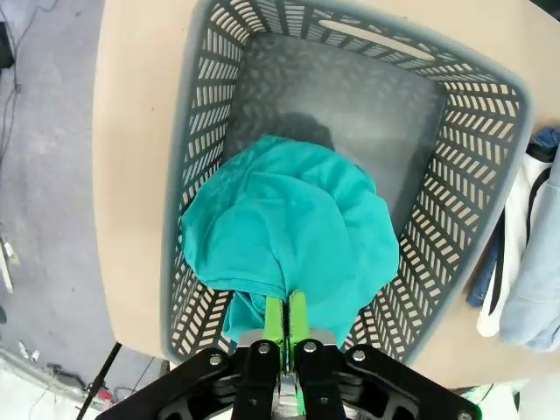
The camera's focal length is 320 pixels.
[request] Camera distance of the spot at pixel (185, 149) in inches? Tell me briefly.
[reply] Estimated at 7.4 in.
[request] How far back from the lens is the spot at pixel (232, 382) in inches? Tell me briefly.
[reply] It's about 3.7 in away.
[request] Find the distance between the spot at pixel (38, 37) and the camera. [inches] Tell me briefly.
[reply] Roughly 38.8 in.
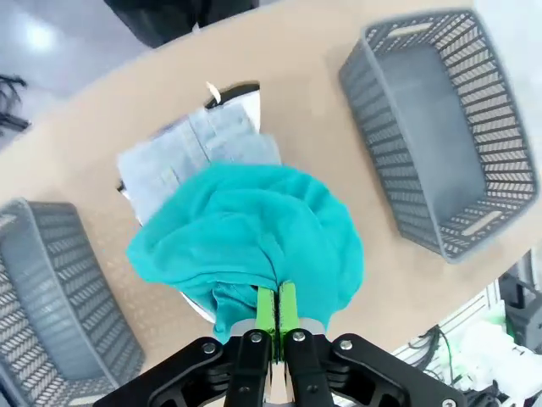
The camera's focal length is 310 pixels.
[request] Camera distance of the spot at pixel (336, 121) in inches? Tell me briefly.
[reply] Estimated at 16.7 in.
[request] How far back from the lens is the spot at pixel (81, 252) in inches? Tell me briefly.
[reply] It's about 14.6 in away.
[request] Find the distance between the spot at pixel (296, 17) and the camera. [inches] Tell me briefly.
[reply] Roughly 16.0 in.
